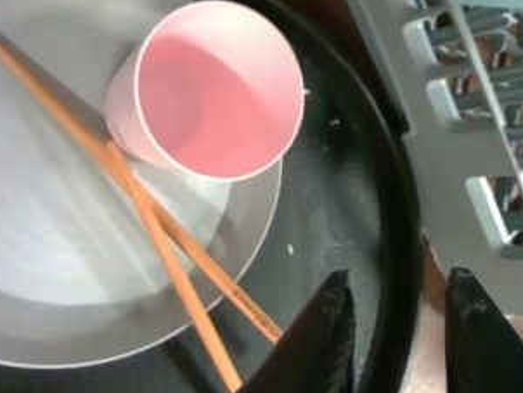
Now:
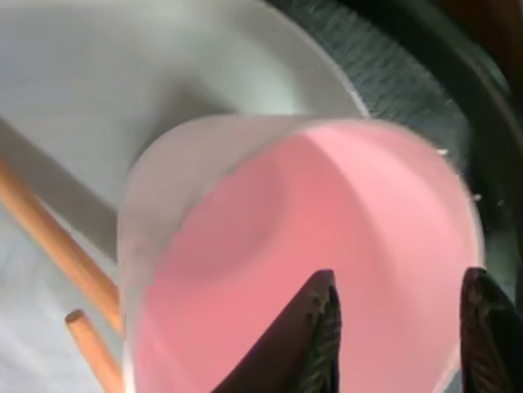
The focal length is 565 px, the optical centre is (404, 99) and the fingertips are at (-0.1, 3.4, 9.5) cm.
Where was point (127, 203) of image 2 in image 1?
[107, 110]
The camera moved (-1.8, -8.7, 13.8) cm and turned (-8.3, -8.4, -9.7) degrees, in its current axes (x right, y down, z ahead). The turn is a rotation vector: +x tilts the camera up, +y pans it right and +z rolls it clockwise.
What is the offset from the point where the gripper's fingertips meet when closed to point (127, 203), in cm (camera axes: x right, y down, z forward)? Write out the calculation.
Match in image 1: (107, 110)
Lens distortion: small
Without the rotation = (107, 110) rotated by (8.3, 8.4, 9.7) degrees = (211, -11)
Disparity in y = -11 - 203 = -214 px
Pixels from centre = -11 - 99 = -110 px
Depth = (focal length * move down - pixels from centre * move ahead) / disparity = (565 * (-8.7) - (-110) * 13.8) / (-214) = (-4915.5 - (-1518)) / (-214) = -3397.5 / (-214) = 15.9 cm
Right of the camera = (x - centre x) * depth / focal length = (127 - 404) * 15.9 / 565 = -7.8 cm
Down from the camera = (y - centre y) * depth / focal length = (203 - 99) * 15.9 / 565 = 2.9 cm
From the fingertips = (right, down, depth) - fingertips = (-7.8, 2.9, 15.9) - (-0.1, 3.4, 9.5) = (-7.7, -0.5, 6.4) cm
Between the fingers? no
